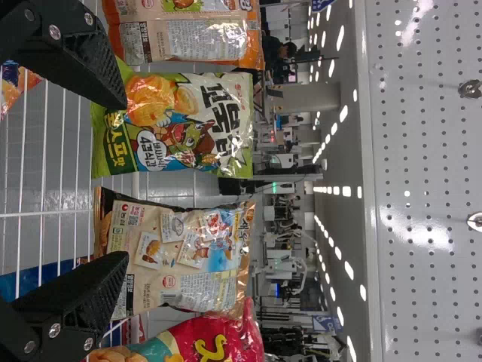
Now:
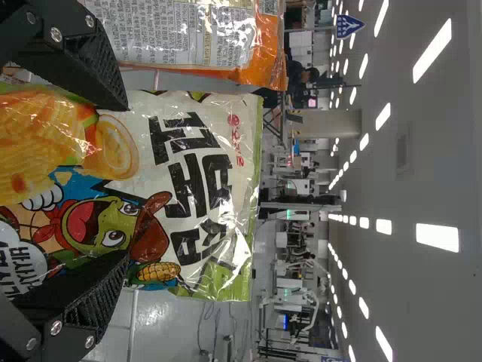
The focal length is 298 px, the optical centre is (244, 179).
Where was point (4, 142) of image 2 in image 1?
[145, 98]
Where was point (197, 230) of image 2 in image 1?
[226, 139]
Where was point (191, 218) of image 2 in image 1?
[223, 132]
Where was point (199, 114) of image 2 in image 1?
[221, 84]
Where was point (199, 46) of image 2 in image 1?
[219, 49]
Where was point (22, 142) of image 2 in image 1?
[151, 98]
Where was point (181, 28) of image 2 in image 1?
[211, 41]
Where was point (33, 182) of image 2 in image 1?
[158, 116]
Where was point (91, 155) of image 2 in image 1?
[176, 104]
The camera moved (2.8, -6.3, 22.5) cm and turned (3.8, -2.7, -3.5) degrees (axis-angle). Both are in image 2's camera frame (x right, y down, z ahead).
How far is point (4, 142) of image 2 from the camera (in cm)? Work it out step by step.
Match in image 1: (145, 98)
Lens distortion: small
Without the rotation = (145, 98) rotated by (-3.8, 2.7, 3.5) degrees = (166, 115)
Shift in x = 166 − 4 = 162 px
Pixels from centre = 166 − 244 = -78 px
Depth = (focal length × move right − pixels from centre × move ahead) / shift = (298 × 2.8 − (-78) × 22.5) / 162 = (834.4 − (-1755)) / 162 = 2589.4 / 162 = 16.0 cm
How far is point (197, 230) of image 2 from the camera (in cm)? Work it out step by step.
Match in image 1: (226, 139)
Lens distortion: small
Without the rotation = (226, 139) rotated by (-3.8, 2.7, 3.5) degrees = (242, 158)
Shift in y = 158 − 230 = -72 px
Pixels from centre = 158 − 179 = -21 px
Depth = (focal length × move down − pixels from centre × move ahead) / shift = (298 × (-6.3) − (-21) × 22.5) / (-72) = (-1877.4 − (-472.5)) / (-72) = -1404.9 / (-72) = 19.5 cm
